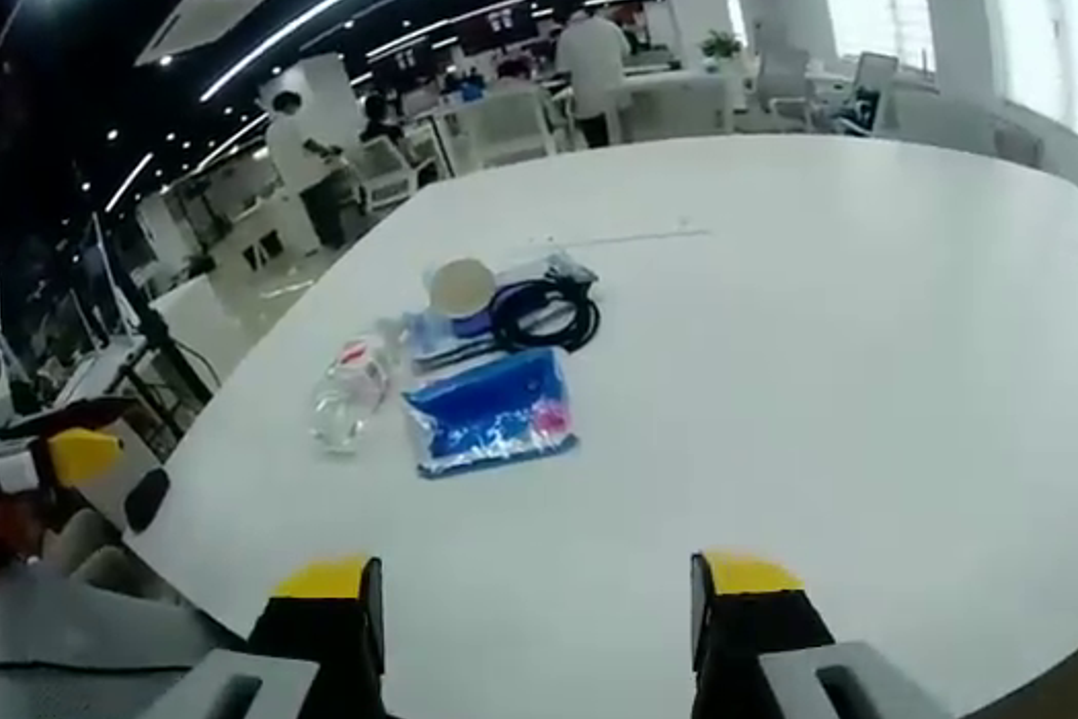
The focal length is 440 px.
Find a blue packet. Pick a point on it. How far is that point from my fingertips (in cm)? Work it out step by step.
Where the fingertips would meet: at (569, 555), depth ≈ 12.8 cm
Blue packet: at (499, 413), depth ≈ 34.5 cm
Forward = object depth - fingertip depth = 34.5 - 12.8 = 21.7 cm
Right of the fingertips ≈ -3.8 cm
Down from the fingertips ≈ -2.7 cm
Distance = sqrt(forward^2 + right^2 + down^2) = sqrt(21.7^2 + (-3.8)^2 + (-2.7)^2) = 22.2 cm
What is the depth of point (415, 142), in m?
3.284
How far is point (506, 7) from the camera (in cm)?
229.3
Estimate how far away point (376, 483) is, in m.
0.343
